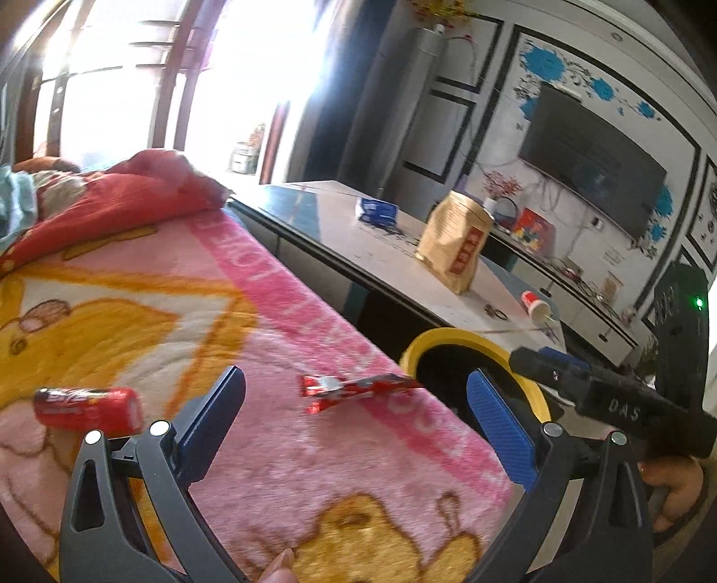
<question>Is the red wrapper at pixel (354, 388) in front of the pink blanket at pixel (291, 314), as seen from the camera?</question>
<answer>Yes.</answer>
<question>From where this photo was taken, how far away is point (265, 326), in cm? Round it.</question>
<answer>Around 26 centimetres.</answer>
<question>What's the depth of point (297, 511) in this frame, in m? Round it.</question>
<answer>The depth is 0.13 metres.</answer>
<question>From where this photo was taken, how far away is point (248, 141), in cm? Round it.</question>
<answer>Its depth is about 239 centimetres.</answer>
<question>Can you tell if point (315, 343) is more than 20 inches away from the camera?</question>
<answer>No.</answer>
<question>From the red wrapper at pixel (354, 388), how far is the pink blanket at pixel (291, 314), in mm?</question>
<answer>Approximately 110 millimetres.</answer>
